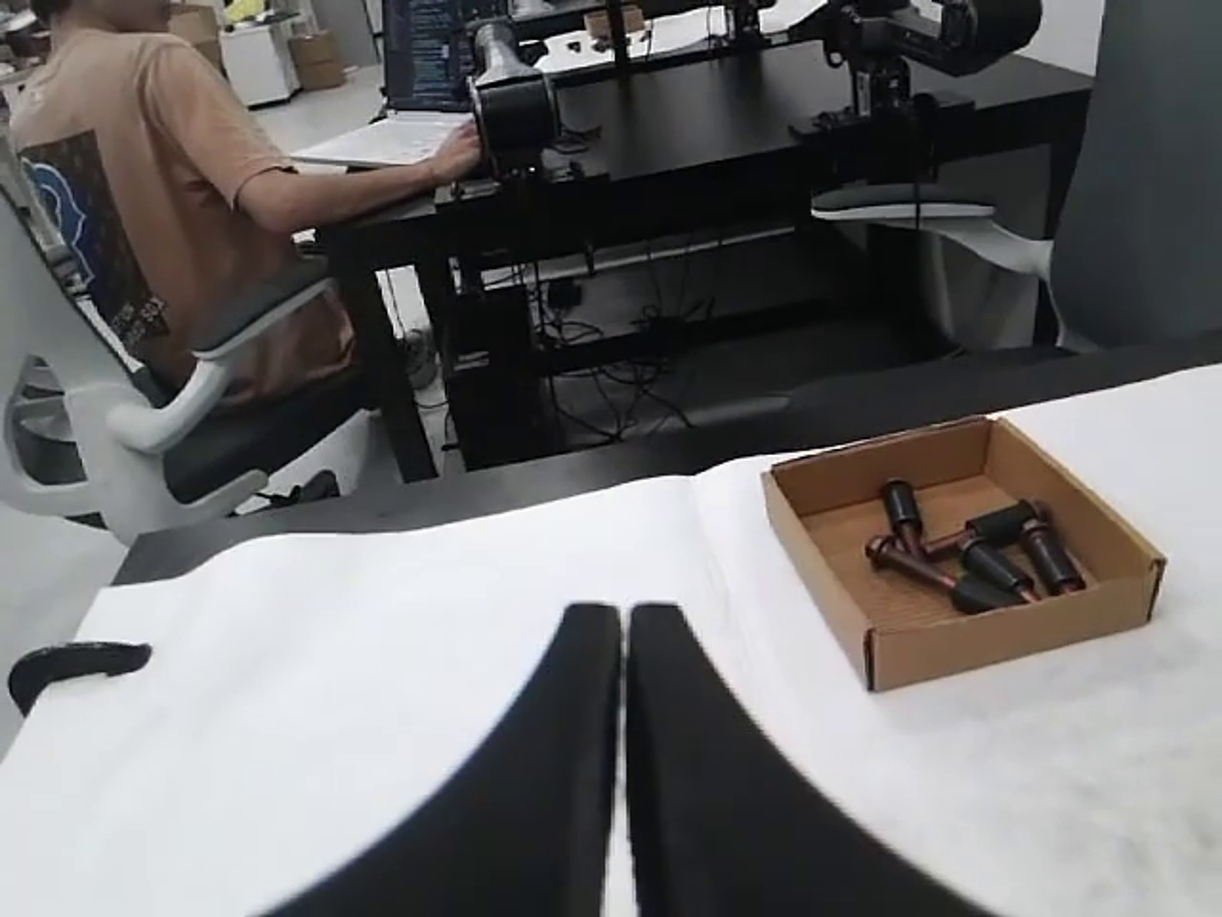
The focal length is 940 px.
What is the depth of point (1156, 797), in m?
0.395
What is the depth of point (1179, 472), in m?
0.580
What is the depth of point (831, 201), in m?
1.360
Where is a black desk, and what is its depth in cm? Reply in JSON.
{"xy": [764, 134], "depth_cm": 145.3}
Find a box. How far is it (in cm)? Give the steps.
Pixel: (993, 619)
Edge pixels: (805, 584), (1109, 508)
Size in the image = √((1109 − 805)² + (584 − 508)²) = 313 px
Physical size ≈ 16.1 cm
Depth = focal length × physical size ÷ size in the image = 940 × 16.1 ÷ 313 = 48.4 cm
